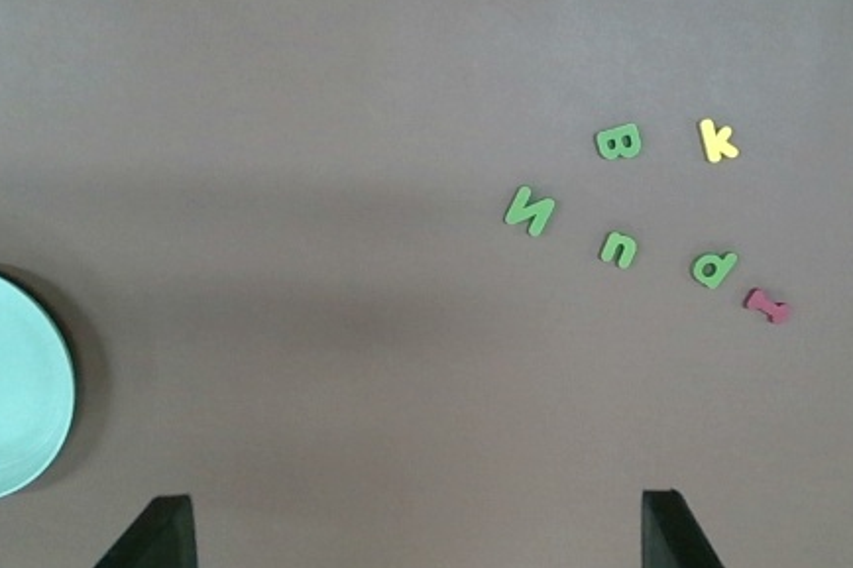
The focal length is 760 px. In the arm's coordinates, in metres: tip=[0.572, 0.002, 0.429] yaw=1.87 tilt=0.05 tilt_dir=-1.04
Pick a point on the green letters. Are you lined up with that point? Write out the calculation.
Green letters: at (625, 246)
Going straight down, the gripper lands at: (480, 232)
Gap right in the picture ≈ 0.113 m
Gap up in the picture ≈ -0.011 m
Picture right, in the arm's axes = (cos(yaw), sin(yaw)) = (cos(1.87), sin(1.87)) = (-0.295, 0.956)
Picture up, in the arm's axes = (-sin(yaw), cos(yaw)) = (-0.956, -0.295)
Move = gap right * picture right + gap up * picture up = 0.113 * (-0.295, 0.956) + (-0.011) * (-0.956, -0.295) = (-0.023, 0.111) m
New position = tip + move = (0.572, 0.002) + (-0.023, 0.111) = (0.549, 0.113) m
Distance to move = sqrt((-0.023)^2 + 0.111^2) = 0.113 m
Lined up (within 0.02 m)? 0.113 >= 0.02, so no
